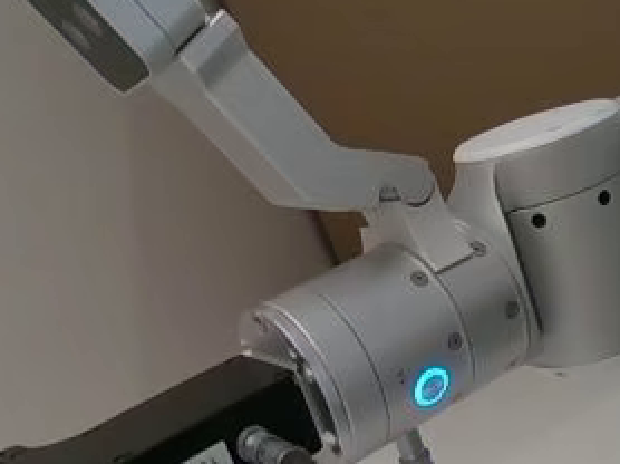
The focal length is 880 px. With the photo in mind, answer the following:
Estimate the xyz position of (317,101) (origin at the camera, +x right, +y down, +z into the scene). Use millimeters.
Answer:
(8, -124, 867)

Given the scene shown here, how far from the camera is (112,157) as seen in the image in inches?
28.38

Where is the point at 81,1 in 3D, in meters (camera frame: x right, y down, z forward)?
(-0.059, -0.060, 0.238)

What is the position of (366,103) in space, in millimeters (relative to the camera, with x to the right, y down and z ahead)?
(54, -119, 848)

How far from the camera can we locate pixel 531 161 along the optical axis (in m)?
0.280

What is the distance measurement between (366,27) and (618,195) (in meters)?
0.560

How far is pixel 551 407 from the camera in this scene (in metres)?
0.583

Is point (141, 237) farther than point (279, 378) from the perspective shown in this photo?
Yes

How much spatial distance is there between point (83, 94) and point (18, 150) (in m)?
0.093

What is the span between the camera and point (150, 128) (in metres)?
0.772

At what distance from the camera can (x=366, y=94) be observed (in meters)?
0.844

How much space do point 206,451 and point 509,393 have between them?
42.3 centimetres

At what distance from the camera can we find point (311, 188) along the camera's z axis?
0.262 m

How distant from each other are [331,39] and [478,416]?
39.6 centimetres

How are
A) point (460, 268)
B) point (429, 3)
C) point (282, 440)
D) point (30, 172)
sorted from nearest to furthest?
point (282, 440) → point (460, 268) → point (30, 172) → point (429, 3)

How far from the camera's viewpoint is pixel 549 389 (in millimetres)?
606

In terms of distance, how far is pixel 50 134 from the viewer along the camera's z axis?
669mm

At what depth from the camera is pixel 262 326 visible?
10.37 inches

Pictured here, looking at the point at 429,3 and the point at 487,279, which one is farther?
the point at 429,3

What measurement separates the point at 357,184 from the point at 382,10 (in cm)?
56.5

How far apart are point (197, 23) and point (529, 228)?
12.1 cm

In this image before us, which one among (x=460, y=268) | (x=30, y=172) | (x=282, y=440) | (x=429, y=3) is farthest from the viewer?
(x=429, y=3)
